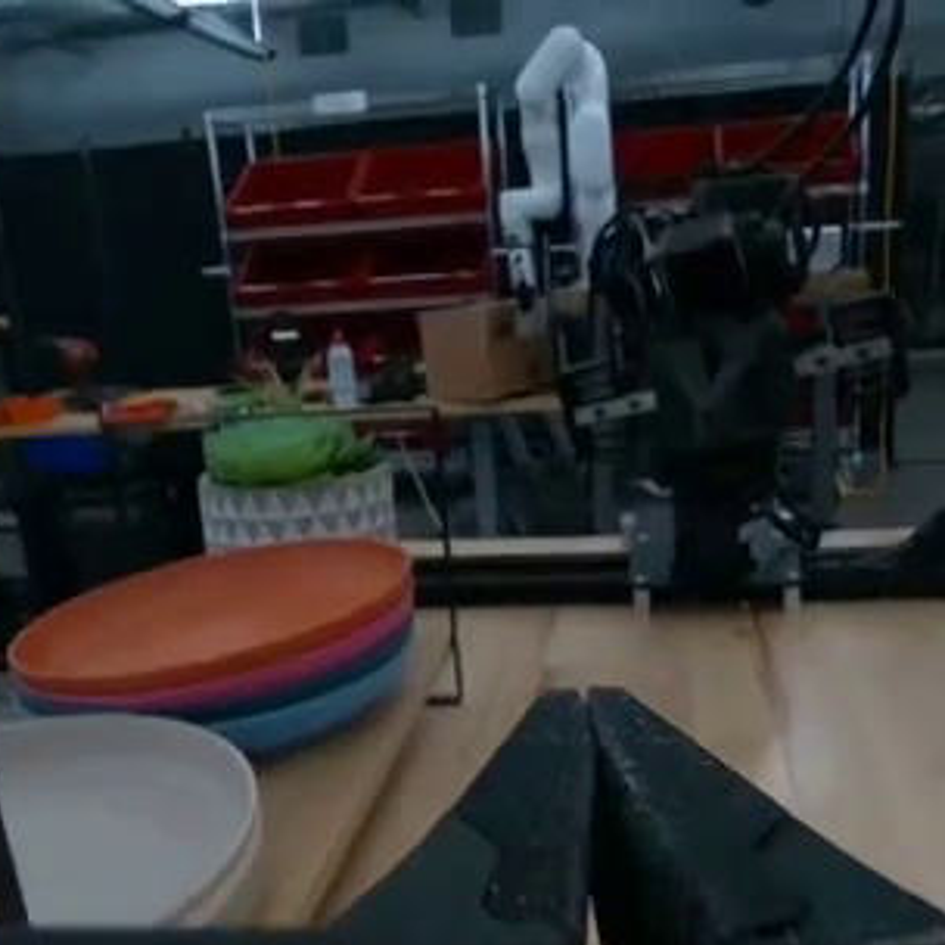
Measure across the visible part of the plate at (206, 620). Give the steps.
Real span: about 18.4 cm
Opposite edges: (11, 653), (409, 583)
Span in the image = sqrt((409 - 11)^2 + (653 - 583)^2) = 404 px
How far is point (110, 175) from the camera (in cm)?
417.8
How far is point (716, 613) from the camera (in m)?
0.716
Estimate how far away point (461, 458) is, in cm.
312.4
